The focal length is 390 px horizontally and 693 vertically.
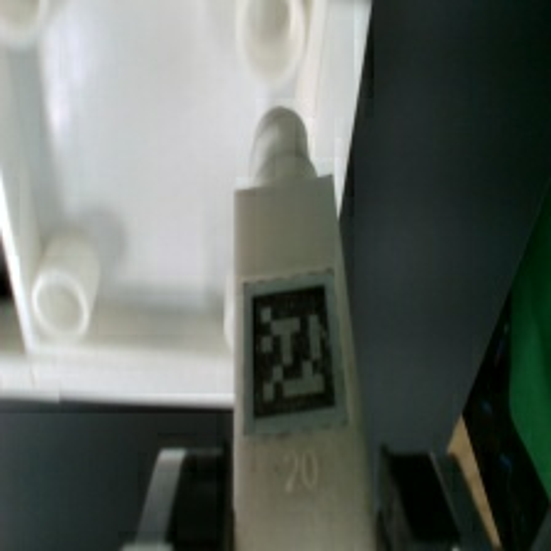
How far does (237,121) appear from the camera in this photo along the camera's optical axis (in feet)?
0.740

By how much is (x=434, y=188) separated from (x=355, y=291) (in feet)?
0.221

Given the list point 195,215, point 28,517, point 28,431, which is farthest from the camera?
point 28,517

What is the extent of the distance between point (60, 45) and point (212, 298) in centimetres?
12.2

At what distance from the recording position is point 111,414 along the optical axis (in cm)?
31.8

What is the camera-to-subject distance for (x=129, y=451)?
33.7cm

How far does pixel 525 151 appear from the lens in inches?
9.93

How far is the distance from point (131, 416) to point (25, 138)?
15.0 cm

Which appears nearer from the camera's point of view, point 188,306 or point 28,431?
point 188,306

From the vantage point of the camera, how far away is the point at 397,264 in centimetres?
28.1

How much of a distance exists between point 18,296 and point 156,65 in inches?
4.69

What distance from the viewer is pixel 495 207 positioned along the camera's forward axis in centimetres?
26.8

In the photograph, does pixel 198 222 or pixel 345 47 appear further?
pixel 198 222

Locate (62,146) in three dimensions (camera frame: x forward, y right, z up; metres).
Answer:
(0.224, -0.124, 0.040)

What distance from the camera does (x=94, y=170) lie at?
9.10 inches

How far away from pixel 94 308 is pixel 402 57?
8.31 inches

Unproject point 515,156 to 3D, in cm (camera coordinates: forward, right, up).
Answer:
(25.3, 15.3, 4.2)

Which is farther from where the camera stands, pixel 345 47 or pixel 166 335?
pixel 166 335

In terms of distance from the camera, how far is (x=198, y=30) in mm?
205

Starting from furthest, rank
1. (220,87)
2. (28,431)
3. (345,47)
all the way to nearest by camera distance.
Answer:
(28,431) > (220,87) > (345,47)

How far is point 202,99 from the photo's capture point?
0.219 m

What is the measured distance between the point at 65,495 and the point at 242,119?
27.1 centimetres

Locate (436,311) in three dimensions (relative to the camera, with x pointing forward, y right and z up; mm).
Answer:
(301, 121, -17)
